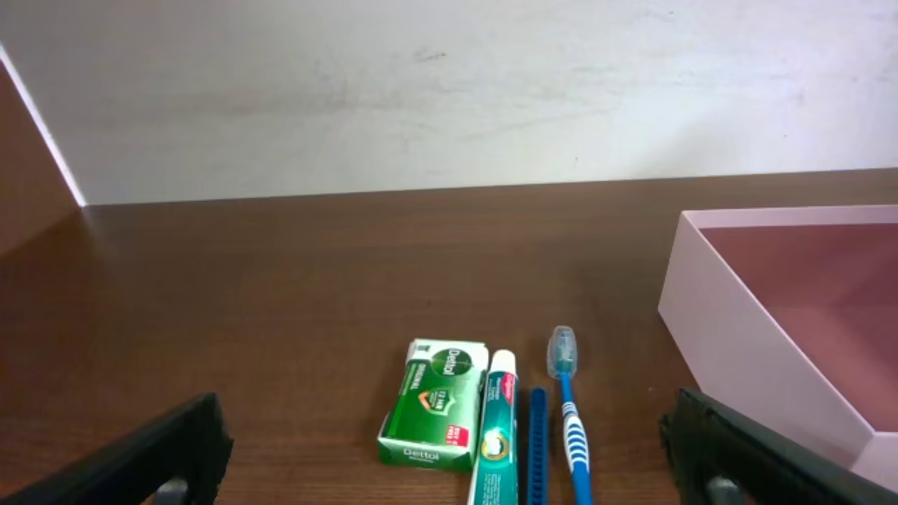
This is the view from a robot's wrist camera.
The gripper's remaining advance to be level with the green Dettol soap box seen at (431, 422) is thirteen centimetres.
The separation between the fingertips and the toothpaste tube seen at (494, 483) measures eighteen centimetres.
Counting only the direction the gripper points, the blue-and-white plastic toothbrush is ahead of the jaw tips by nineteen centimetres.
